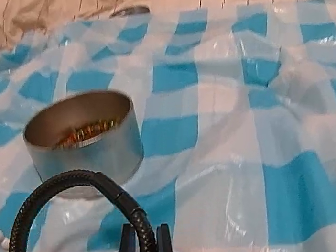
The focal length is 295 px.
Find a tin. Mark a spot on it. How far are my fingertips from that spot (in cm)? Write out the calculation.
Where the fingertips would meet: pixel (148, 243), depth ≈ 12.9 cm
Tin: pixel (87, 148), depth ≈ 21.0 cm
Forward = object depth − fingertip depth = 21.0 − 12.9 = 8.1 cm
Right of the fingertips ≈ -4.3 cm
Down from the fingertips ≈ -4.7 cm
Distance = √(forward² + right² + down²) = √(8.1² + (-4.3)² + (-4.7)²) = 10.3 cm
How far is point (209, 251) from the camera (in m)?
0.160
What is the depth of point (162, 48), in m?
0.438
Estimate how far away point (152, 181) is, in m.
0.228
